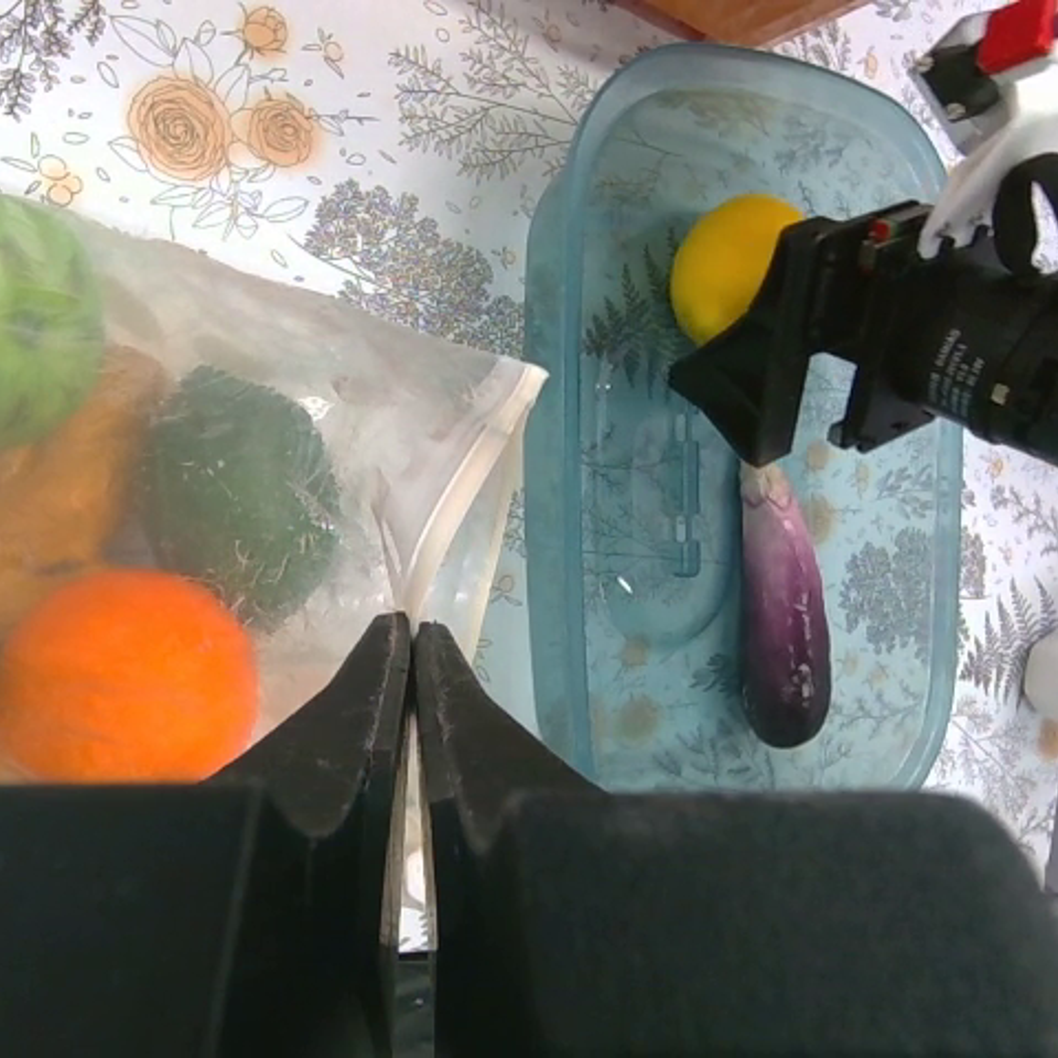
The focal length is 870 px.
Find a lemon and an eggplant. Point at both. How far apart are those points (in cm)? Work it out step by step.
Lemon: at (724, 258), depth: about 42.0 cm
Eggplant: at (785, 682), depth: about 45.8 cm
Gap in the image plane: about 21.8 cm
Depth gap = 45.8 - 42.0 = 3.8 cm
Straight-line distance = sqrt(gap in the image plane^2 + depth gap^2) = sqrt(21.8^2 + 3.8^2) = 22.1 cm
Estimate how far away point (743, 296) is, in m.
0.416
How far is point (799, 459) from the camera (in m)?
0.505
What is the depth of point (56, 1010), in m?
0.029
